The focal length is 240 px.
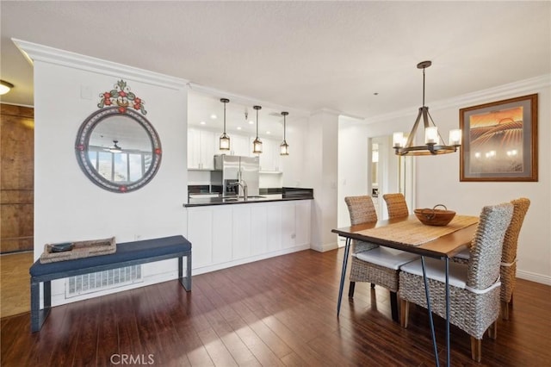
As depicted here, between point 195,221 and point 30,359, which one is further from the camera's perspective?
point 195,221

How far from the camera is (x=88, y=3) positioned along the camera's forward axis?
1.70 meters

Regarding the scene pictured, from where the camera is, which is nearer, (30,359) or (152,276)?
(30,359)

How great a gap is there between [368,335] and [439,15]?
98.1 inches

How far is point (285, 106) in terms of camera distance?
4.04m

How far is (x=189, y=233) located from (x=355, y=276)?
2.04 m

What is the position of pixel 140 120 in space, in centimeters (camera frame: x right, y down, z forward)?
(-156, -73, 280)

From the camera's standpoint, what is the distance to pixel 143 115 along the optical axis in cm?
283

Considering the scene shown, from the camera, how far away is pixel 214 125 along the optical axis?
17.6 feet

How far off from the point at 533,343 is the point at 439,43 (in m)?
2.52

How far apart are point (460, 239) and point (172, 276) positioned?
301cm

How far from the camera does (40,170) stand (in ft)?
7.64

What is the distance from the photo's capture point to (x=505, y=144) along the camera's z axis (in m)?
3.18

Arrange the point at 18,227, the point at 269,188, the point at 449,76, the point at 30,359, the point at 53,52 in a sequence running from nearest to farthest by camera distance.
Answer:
the point at 30,359
the point at 53,52
the point at 449,76
the point at 18,227
the point at 269,188

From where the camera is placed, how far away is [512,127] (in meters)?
3.14

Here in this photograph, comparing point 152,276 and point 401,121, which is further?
point 401,121

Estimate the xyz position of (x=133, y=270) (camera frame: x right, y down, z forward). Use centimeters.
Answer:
(-160, 99, 274)

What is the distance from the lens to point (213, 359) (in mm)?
1680

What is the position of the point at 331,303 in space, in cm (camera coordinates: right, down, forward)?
(56, 120, 243)

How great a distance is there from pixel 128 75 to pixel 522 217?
13.7 ft

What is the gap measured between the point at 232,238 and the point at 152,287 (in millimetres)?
1109

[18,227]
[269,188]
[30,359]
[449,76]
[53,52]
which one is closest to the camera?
[30,359]

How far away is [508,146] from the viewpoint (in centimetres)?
316
